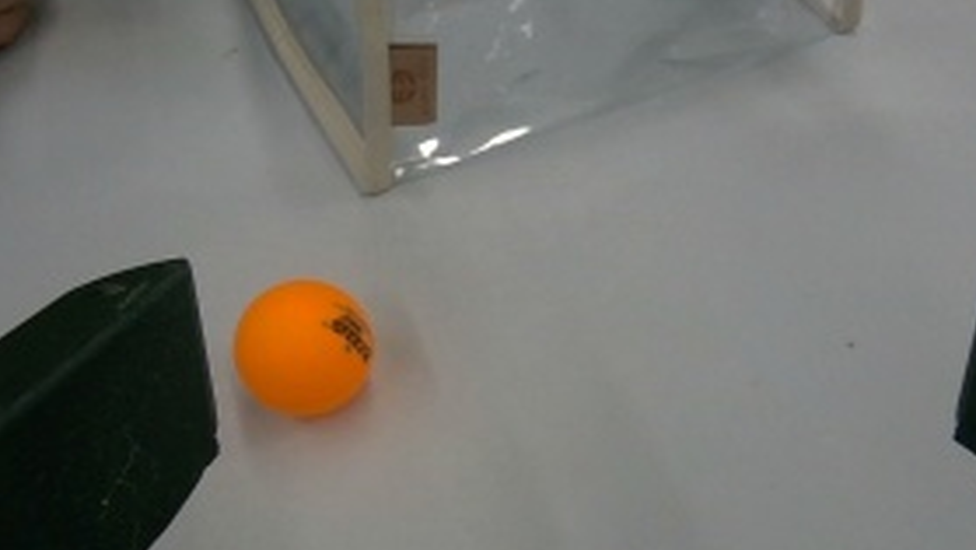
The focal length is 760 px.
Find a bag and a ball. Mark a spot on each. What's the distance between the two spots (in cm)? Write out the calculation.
Bag: at (369, 50), depth ~ 25.5 cm
Ball: at (306, 348), depth ~ 21.0 cm
Gap across the image ~ 9.7 cm
Depth gap = 25.5 - 21.0 = 4.5 cm
Distance = sqrt(gap across the image**2 + depth gap**2) = sqrt(9.7**2 + 4.5**2) = 10.7 cm
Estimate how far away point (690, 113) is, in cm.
32.4
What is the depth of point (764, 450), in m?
0.228
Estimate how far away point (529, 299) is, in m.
0.263
